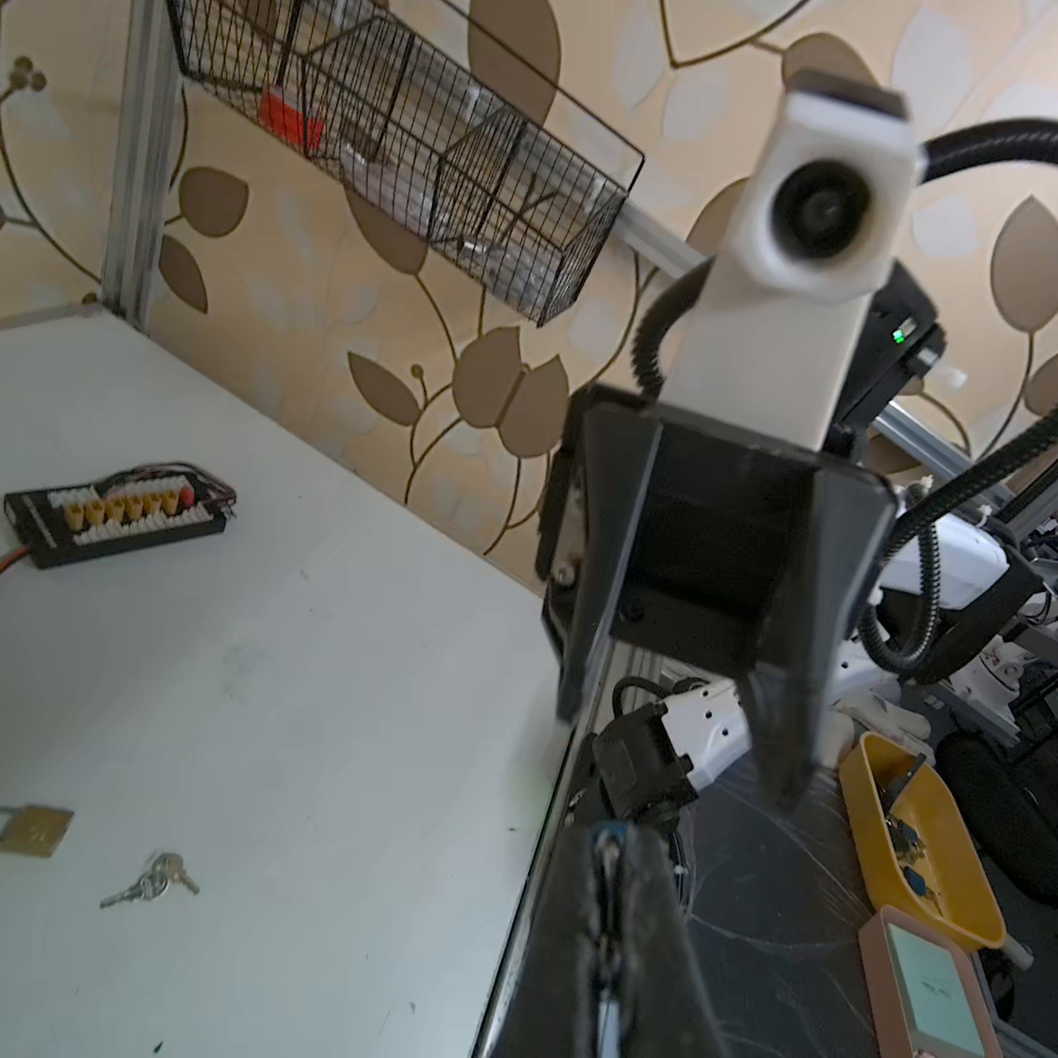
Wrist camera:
I'm curious how wide the black connector board seen at (124,519) is. In inches, please. No need to be exact. 2 inches
Given the small brass padlock seen at (30,835) and the black connector board seen at (124,519), return the one farther from the camera. the black connector board
